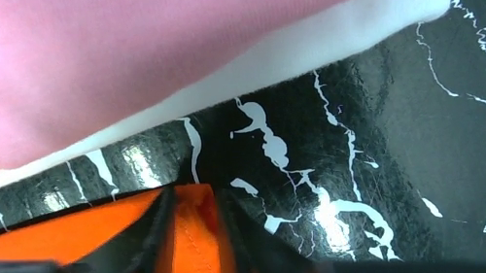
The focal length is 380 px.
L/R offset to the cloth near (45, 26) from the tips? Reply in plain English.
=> I need to move sideways to line up with the cloth near (45, 26), and the move is 2.4 cm left.
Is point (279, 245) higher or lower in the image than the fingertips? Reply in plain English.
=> Point (279, 245) is lower in the image.
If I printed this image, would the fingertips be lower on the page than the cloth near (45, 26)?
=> Yes.
